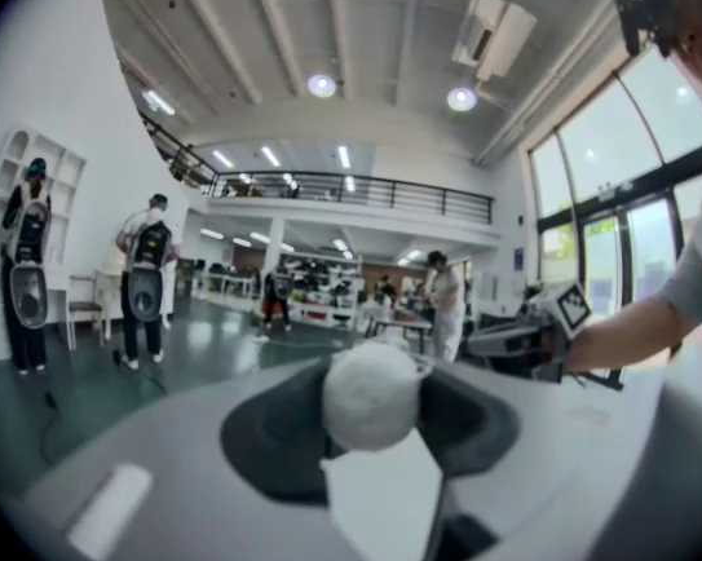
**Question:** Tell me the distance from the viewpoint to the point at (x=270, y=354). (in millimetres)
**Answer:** approx. 2387 mm

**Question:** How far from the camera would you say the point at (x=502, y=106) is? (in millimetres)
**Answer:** approx. 2306 mm

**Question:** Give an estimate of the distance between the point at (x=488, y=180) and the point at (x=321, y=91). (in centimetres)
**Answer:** approx. 449 cm

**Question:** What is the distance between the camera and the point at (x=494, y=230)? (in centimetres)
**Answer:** approx. 364 cm

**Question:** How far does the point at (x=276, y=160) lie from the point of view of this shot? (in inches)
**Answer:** approx. 266 in

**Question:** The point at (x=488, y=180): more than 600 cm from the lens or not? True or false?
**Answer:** false

